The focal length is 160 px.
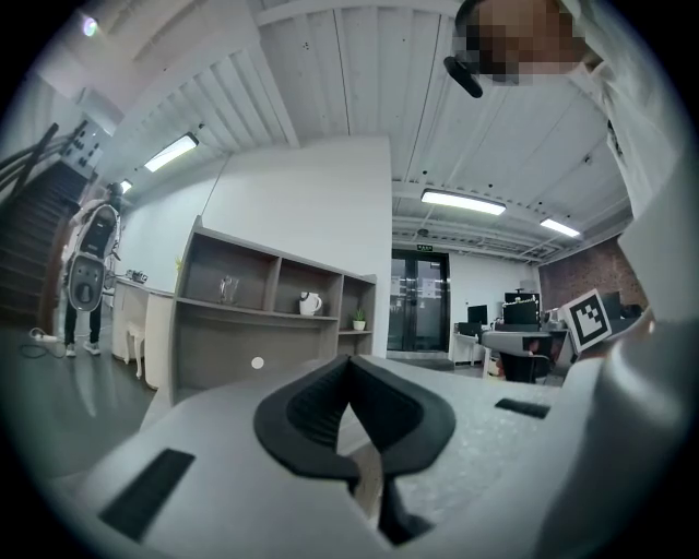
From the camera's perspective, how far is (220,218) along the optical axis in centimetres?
137.1

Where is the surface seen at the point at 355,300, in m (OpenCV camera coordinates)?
(0.039, 0.153, 1.007)

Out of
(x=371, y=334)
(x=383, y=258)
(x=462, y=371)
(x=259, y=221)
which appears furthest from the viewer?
(x=462, y=371)

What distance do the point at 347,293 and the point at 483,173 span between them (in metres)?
2.449

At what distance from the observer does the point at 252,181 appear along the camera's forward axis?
144.7cm

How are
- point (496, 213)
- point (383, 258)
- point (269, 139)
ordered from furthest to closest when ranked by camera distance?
1. point (496, 213)
2. point (269, 139)
3. point (383, 258)

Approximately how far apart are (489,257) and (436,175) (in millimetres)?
3299

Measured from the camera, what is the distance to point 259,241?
1252mm

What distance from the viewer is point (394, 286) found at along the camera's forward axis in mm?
3912

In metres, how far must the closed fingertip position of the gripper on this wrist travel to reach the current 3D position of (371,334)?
0.843

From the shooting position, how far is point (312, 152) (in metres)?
1.465

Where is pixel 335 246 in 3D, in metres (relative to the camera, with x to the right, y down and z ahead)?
(-0.096, -0.218, 1.179)

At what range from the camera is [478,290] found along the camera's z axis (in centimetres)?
353.3

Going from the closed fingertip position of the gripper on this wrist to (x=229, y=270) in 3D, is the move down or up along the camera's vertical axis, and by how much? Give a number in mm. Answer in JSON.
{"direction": "up", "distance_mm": 77}

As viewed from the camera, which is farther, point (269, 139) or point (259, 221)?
point (269, 139)

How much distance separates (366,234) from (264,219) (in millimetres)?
887

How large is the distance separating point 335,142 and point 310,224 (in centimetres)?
107.0

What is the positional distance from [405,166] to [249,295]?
227.9cm

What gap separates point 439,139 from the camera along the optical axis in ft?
4.488

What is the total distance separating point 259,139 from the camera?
1516 millimetres

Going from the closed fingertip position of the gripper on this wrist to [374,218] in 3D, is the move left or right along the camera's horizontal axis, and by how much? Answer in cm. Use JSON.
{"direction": "right", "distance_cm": 18.2}

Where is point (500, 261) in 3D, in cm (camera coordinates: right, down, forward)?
(420.7, -40.7, 360.8)

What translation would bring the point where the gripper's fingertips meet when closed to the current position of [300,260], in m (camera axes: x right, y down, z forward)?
(-0.206, -0.118, 0.548)

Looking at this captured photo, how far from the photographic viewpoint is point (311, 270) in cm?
76.4

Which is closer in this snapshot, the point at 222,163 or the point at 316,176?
the point at 316,176

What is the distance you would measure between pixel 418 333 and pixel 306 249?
11.375 ft

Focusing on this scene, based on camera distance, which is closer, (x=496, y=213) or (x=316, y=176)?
(x=316, y=176)
